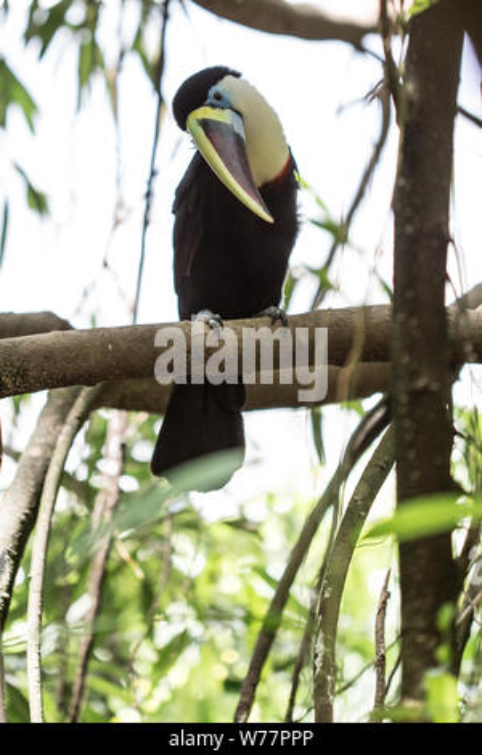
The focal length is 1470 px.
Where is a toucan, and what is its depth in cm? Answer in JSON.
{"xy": [225, 246], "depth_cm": 159.7}
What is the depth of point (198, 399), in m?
1.502
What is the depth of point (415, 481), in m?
0.843
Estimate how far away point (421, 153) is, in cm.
85.9
